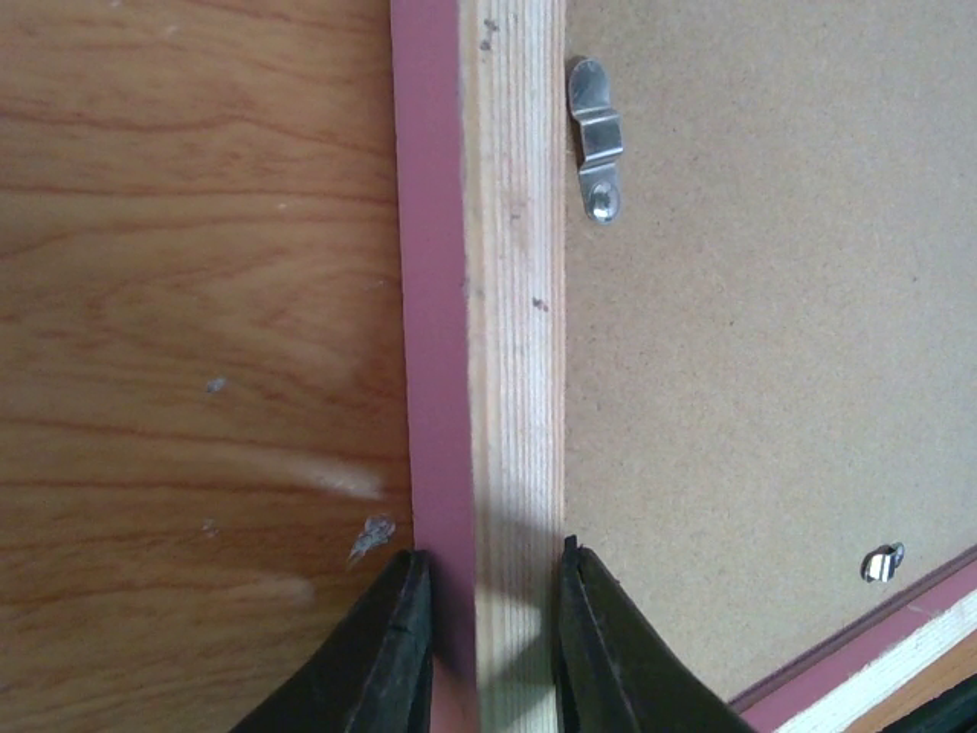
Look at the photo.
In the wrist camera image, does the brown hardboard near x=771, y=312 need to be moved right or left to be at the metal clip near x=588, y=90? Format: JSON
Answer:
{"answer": "left"}
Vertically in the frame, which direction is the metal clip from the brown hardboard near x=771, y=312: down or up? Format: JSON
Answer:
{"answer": "up"}
